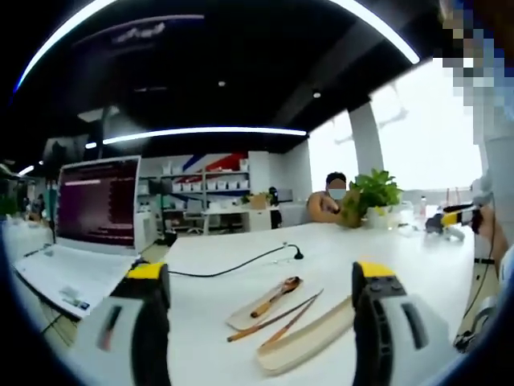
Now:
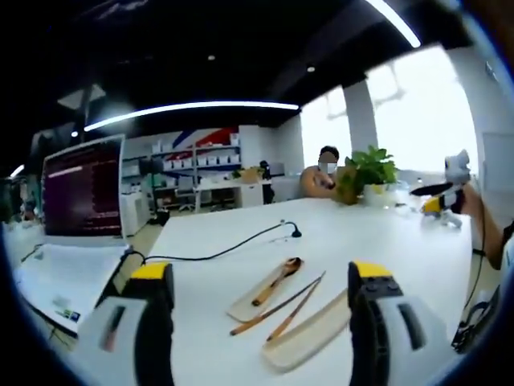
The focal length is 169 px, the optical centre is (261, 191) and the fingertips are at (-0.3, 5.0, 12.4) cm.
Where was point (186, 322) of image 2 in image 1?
[186, 328]
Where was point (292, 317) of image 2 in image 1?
[287, 327]
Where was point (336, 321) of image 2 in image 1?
[331, 329]
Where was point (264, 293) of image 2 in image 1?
[262, 307]
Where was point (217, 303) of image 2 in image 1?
[216, 314]
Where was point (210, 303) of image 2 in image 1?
[210, 314]
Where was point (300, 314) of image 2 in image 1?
[295, 326]
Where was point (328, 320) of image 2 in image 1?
[323, 329]
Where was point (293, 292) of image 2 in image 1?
[290, 307]
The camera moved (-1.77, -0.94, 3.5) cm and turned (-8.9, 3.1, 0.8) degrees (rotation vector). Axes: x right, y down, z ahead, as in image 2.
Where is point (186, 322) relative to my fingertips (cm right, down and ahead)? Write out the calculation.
Match in image 1: (186, 328)
Lens distortion: too large to triangulate
Depth: about 20.8 cm
Right of the camera: about -13.3 cm
Down from the camera: about 23.2 cm
From the fingertips = (right, down, depth) - fingertips = (-13.3, 23.2, 20.8) - (-0.3, 5.0, 12.4) = (-13.0, 18.2, 8.4) cm
Is that point where the fingertips would close? no
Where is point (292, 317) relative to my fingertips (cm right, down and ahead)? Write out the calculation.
Match in image 1: (287, 327)
Lens distortion: too large to triangulate
Depth: about 22.9 cm
Right of the camera: about 5.3 cm
Down from the camera: about 21.7 cm
From the fingertips = (right, down, depth) - fingertips = (5.3, 21.7, 22.9) - (-0.3, 5.0, 12.4) = (5.6, 16.7, 10.5) cm
Is that point where the fingertips would close? no
